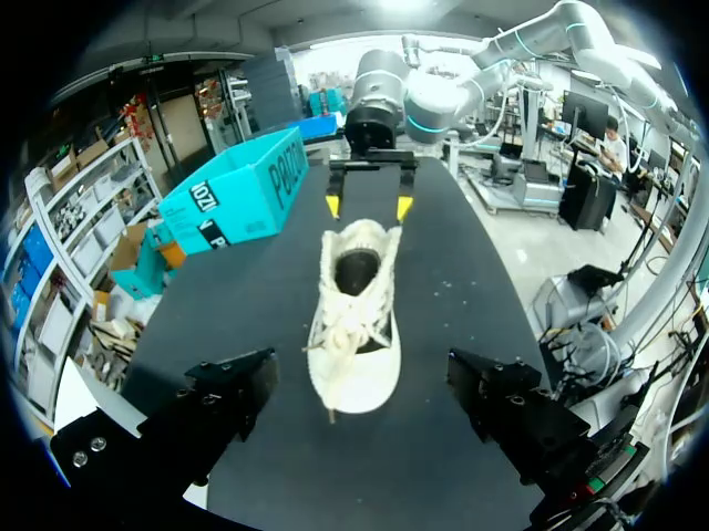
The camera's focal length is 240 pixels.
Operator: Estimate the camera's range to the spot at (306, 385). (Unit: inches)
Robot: The camera is 9.4 inches from the spot at (306, 385).
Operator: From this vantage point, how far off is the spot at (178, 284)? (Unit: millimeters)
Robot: 400 millimeters.
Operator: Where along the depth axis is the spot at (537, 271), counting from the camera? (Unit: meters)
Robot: Depth: 1.173 meters.
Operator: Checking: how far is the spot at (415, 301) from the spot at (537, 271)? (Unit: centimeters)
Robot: Around 136.0 centimeters, point to point.
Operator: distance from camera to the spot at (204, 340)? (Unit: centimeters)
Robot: Around 29.5 centimeters.
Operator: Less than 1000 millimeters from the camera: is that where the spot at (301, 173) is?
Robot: yes
